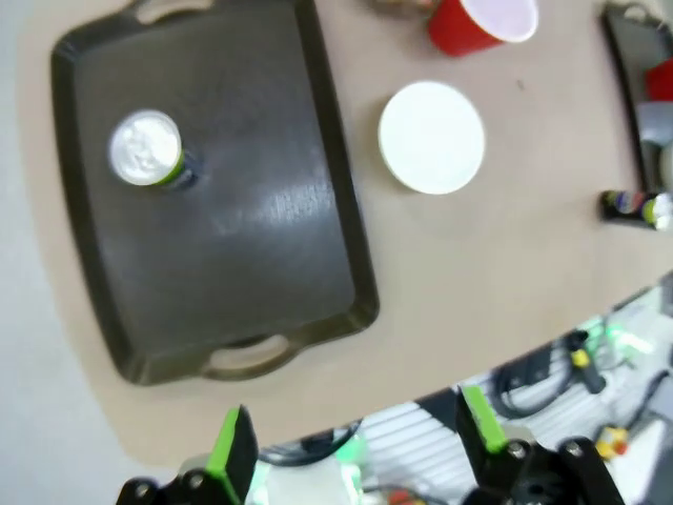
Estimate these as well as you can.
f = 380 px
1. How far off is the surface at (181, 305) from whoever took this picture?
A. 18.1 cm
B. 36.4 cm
B.
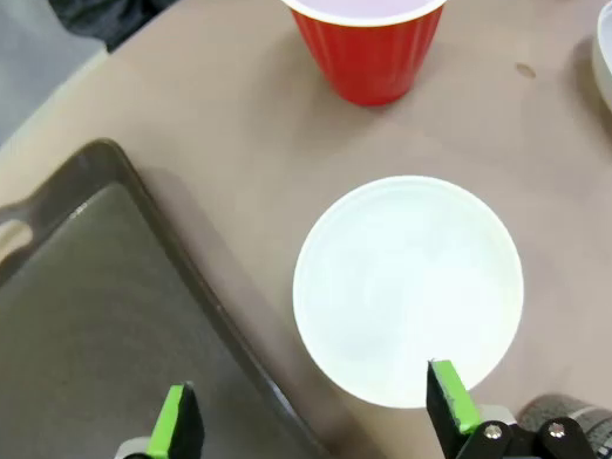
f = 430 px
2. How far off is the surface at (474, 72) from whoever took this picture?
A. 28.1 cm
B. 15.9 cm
A.
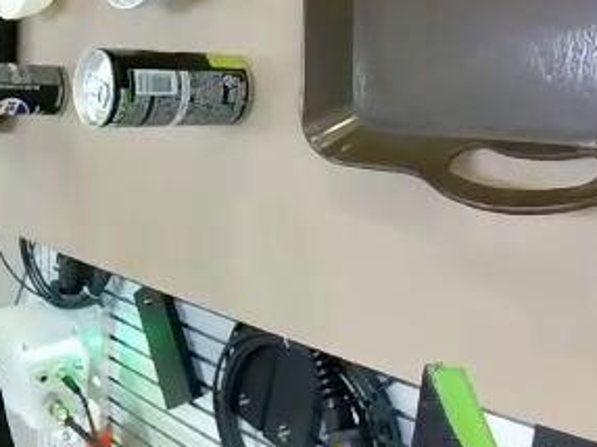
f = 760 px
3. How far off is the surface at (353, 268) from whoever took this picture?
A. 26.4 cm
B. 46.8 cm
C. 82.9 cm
B.
